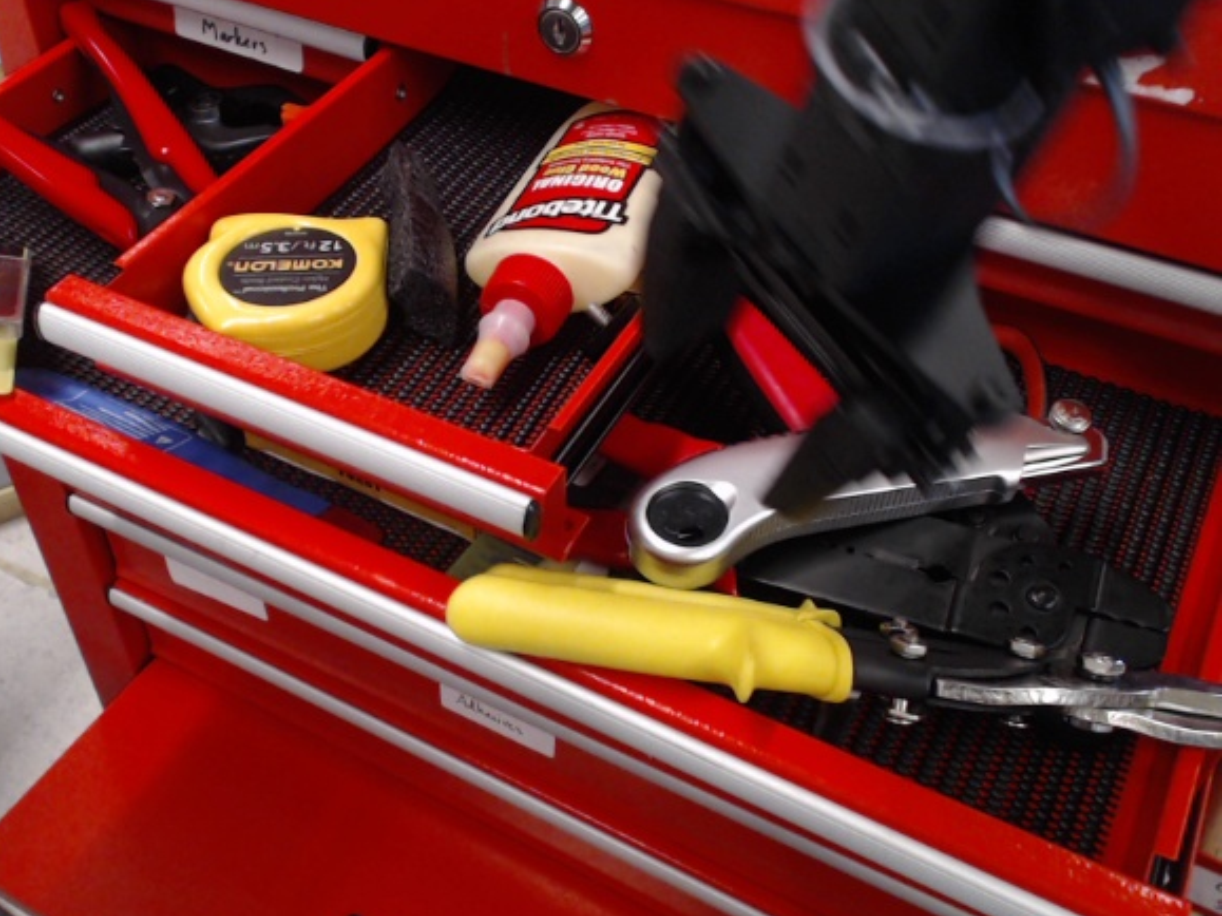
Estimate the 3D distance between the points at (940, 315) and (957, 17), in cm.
6.7
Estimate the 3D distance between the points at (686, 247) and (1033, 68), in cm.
10.4
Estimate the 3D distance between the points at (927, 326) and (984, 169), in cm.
3.0
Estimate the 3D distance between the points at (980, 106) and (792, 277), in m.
0.07
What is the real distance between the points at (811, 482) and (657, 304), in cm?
6.0
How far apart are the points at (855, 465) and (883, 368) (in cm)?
2.1
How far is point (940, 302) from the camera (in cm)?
24.5
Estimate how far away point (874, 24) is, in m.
0.21
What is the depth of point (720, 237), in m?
0.28
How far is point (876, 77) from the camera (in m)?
0.21
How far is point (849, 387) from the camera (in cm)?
26.1
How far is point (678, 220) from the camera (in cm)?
27.4
